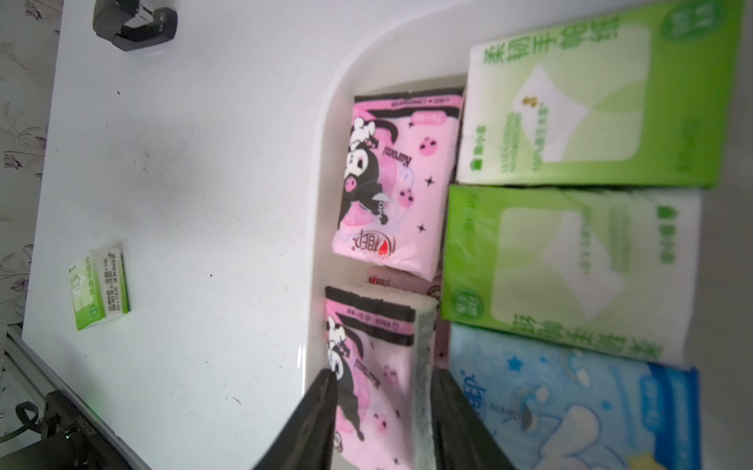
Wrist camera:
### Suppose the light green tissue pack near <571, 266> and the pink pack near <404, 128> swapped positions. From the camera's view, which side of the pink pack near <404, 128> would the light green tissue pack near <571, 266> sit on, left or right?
left

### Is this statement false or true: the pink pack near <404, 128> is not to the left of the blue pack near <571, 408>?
false

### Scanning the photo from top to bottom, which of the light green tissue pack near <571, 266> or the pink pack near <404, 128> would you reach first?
the pink pack

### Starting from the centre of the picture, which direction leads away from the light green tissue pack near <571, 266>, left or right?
left

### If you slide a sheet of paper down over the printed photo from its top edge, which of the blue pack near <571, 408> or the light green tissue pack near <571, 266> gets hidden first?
the light green tissue pack

